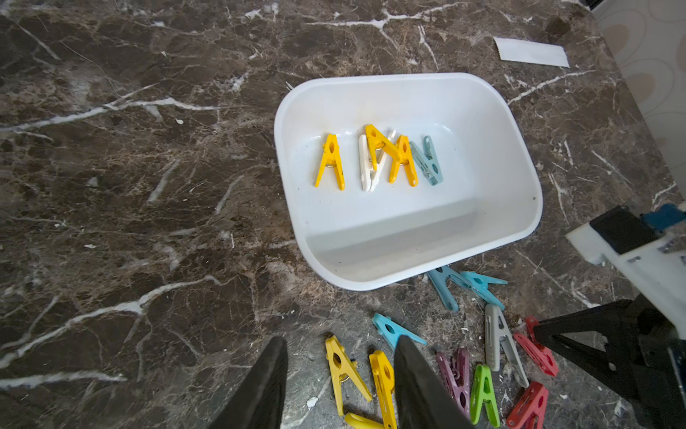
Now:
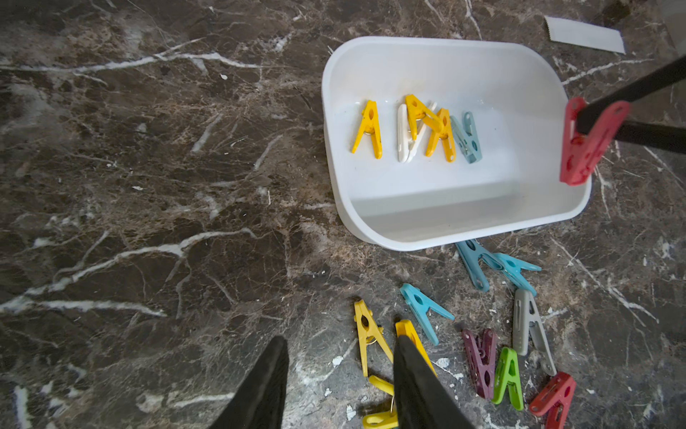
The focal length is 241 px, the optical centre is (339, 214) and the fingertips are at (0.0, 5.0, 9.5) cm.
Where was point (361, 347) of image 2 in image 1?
[335, 385]
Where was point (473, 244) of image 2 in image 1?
[440, 266]
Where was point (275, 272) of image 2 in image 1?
[242, 318]
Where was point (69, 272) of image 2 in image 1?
[13, 347]
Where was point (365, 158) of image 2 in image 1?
[329, 191]
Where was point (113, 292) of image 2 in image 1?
[65, 362]
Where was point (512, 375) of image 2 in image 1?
[487, 392]
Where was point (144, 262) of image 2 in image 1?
[100, 325]
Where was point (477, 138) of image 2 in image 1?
[437, 161]
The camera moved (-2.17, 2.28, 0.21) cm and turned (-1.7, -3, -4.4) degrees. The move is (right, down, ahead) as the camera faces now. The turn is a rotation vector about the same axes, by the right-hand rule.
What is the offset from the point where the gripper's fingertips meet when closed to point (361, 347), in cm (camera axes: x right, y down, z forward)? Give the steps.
In image 1: (335, 385)
Lens distortion: small
With the camera's turn undone = (335, 385) rotated by (1.7, 3, 4.4) degrees = (335, 374)
Parallax in y = 374 - 347 = 27 px
Pixels from centre = 374 - 214 = 160 px
Depth = (focal length * move down - pixels from centre * move ahead) / parallax = (241 * 2.28 - 160 * 0.21) / 27 = (549.48 - 33.6) / 27 = 515.88 / 27 = 19.1 cm
Right of the camera ~ 1.8 cm
Down from the camera ~ 9.9 cm
Offset = (right, down, depth) - fingertips = (1.8, 9.9, 19.1) - (0.0, 5.0, 9.5) = (1.8, 4.9, 9.6) cm
Between the fingers? no
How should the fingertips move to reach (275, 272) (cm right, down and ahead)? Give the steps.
In image 1: (242, 318)
Lens distortion: small, but non-square pixels can throw off triangulation
Estimated depth ~ 20.6 cm
Right of the camera ~ -5.5 cm
Down from the camera ~ 4.7 cm
Offset = (right, down, depth) - fingertips = (-5.5, 4.7, 20.6) - (0.0, 5.0, 9.5) = (-5.5, -0.3, 11.1) cm
Between the fingers? no
